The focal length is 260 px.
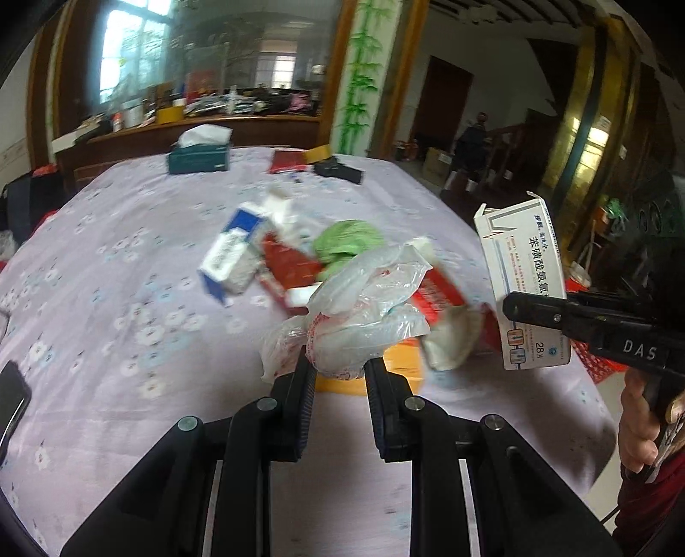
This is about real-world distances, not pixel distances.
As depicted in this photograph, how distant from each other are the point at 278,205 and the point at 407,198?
0.361 m

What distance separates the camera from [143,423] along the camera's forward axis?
0.432 feet

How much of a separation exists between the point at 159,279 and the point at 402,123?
4768mm

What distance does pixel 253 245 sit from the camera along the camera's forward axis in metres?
0.222

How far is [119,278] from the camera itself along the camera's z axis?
226 mm

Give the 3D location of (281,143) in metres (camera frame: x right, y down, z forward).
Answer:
(-0.211, -0.500, 0.821)

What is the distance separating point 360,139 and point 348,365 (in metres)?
1.133

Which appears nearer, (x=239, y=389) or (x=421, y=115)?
(x=239, y=389)

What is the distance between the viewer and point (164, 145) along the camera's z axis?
658 mm

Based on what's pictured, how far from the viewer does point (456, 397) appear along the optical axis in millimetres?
197

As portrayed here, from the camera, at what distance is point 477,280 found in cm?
33.7

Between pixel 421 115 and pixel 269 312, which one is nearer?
pixel 269 312

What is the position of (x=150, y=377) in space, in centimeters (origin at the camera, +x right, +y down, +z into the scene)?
(-15.3, 7.4, 16.1)

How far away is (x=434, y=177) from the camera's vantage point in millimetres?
3277

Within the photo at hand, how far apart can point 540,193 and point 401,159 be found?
2.870 m

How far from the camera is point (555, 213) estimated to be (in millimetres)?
1410

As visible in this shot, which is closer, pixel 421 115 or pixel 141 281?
pixel 141 281
